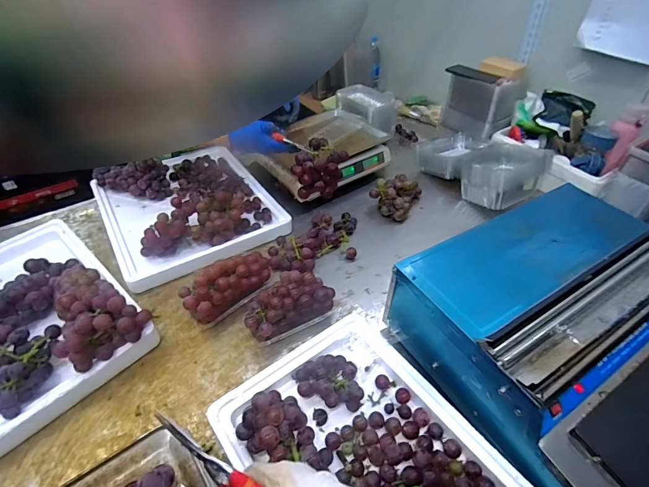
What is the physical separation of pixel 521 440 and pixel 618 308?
10.04 inches

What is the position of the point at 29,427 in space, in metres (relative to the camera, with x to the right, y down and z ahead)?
(-0.441, 0.274, 0.546)

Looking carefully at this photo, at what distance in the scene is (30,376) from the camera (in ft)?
1.872

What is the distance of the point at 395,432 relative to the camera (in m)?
0.545

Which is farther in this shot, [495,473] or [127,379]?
[127,379]

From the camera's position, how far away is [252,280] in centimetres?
72.4

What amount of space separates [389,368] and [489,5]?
141.7cm

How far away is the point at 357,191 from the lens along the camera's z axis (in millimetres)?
1103

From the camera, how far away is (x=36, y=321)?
0.686m

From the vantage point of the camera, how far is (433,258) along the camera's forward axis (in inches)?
24.60

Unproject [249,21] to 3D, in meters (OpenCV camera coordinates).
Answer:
(-0.300, -0.882, 1.457)

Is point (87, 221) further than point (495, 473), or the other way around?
point (87, 221)

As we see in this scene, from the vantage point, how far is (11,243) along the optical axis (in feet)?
2.726

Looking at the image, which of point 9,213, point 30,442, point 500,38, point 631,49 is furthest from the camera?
point 9,213

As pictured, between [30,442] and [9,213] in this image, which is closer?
[30,442]

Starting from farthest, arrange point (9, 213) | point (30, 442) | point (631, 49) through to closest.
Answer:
1. point (9, 213)
2. point (631, 49)
3. point (30, 442)

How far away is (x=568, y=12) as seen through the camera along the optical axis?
106.0 cm

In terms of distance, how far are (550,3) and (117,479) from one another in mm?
1508

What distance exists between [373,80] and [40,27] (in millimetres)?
1375

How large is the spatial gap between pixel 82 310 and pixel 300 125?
0.786 meters

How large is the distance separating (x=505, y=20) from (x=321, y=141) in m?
1.031

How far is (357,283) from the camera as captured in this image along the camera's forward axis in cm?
80.8

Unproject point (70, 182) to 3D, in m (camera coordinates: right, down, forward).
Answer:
(-1.309, -0.314, 1.882)
